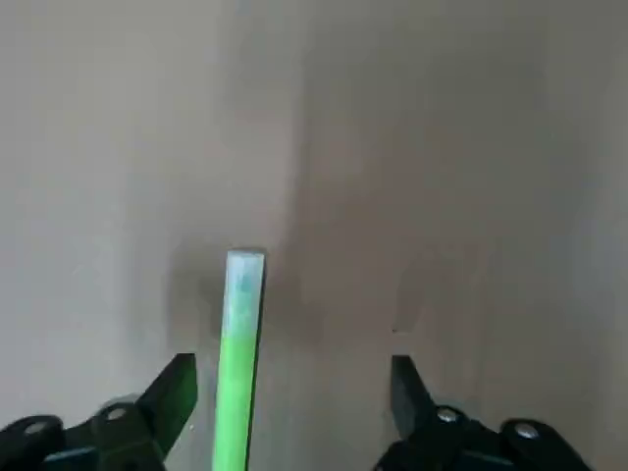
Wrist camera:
How much up or down, in gripper terms, separates the jaws' aim from the green stick at (237,358)? Answer in cm.
Move 0.2 cm up.
